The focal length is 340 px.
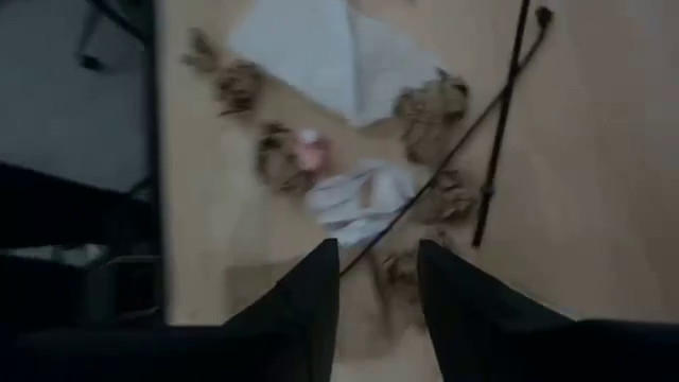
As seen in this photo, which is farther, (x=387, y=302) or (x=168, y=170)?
(x=168, y=170)

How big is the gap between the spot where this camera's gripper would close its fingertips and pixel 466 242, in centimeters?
12.9

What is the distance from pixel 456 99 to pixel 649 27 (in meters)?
0.119

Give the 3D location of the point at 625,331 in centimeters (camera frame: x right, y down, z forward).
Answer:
(2.9, 1.4, 3.5)

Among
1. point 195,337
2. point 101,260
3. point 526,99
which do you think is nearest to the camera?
point 195,337

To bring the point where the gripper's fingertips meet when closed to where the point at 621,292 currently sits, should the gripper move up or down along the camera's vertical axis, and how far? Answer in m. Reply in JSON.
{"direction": "down", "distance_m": 0.037}

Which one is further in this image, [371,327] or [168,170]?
[168,170]

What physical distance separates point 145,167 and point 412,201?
9.62 inches

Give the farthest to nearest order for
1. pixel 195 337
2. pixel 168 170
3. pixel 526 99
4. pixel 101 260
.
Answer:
pixel 168 170, pixel 101 260, pixel 526 99, pixel 195 337

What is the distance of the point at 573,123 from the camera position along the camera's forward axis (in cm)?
20.9

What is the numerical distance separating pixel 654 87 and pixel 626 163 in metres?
0.048

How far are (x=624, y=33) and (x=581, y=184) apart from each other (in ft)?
0.319

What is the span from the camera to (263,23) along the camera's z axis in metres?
0.292

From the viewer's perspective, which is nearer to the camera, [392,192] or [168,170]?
[392,192]

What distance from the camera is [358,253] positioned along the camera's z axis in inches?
9.37

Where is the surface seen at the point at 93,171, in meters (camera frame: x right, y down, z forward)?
(-0.240, -0.020, 0.330)

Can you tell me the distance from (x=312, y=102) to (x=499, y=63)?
0.134 meters

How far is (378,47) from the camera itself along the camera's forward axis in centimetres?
25.6

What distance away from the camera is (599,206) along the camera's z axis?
0.648 ft

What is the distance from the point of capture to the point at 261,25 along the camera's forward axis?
29.3cm

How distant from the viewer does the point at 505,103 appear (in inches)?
8.78

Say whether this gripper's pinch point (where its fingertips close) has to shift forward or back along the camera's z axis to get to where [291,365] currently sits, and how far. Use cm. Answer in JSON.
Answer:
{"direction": "back", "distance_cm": 6.0}

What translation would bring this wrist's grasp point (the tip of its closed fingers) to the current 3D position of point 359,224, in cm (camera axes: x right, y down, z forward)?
(0.1, 0.3, 12.6)

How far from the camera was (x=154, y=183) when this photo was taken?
309mm

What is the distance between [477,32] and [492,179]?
0.105m

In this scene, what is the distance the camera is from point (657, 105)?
0.645 feet

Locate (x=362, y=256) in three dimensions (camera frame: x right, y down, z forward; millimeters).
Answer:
(14, 44, 237)
